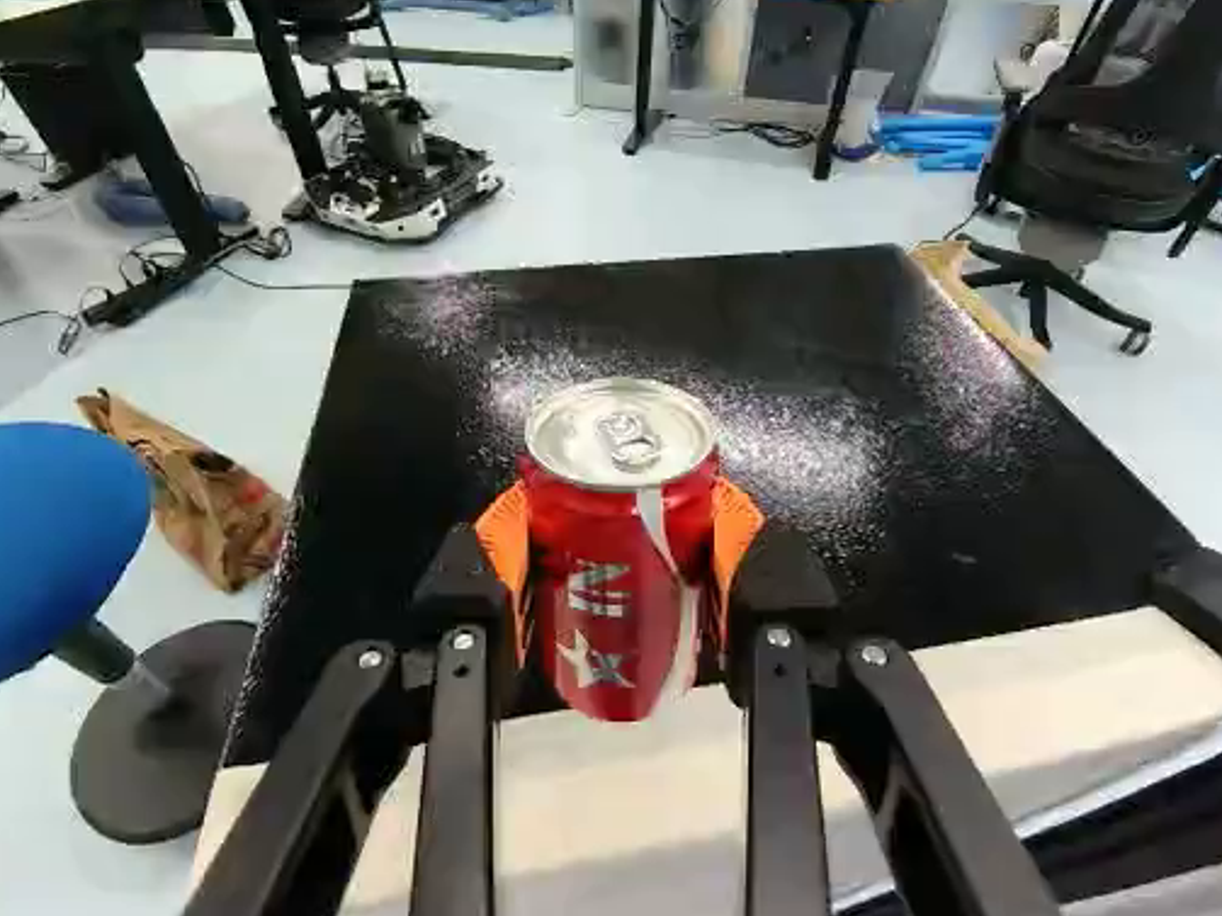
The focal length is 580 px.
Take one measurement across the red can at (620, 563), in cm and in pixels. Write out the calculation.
True size ~ 11.2 cm
Edges: (620, 380), (620, 720)
Size in pixels = 720 - 380 = 340 px
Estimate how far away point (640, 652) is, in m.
0.177
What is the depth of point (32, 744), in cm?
89.7
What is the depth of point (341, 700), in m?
0.112
